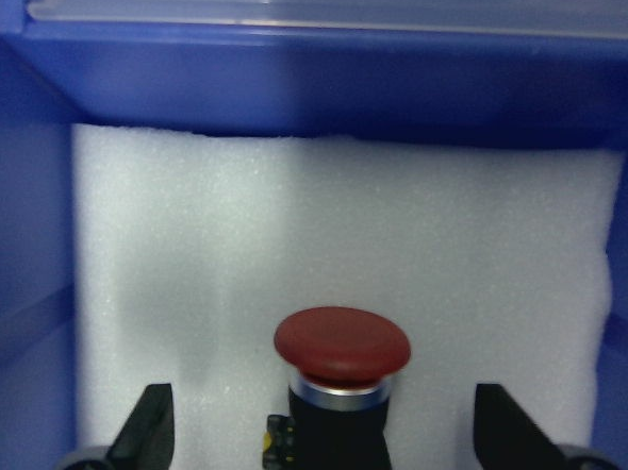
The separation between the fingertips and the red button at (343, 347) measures 0.035 meters.
